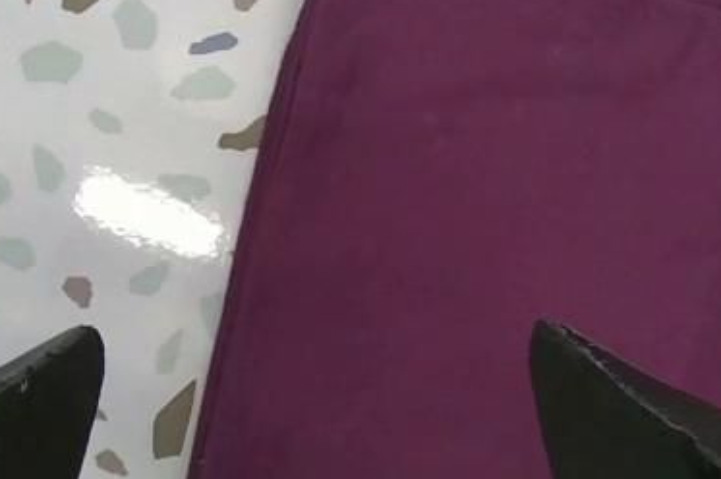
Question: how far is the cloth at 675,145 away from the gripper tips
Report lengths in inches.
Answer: roughly 7 inches

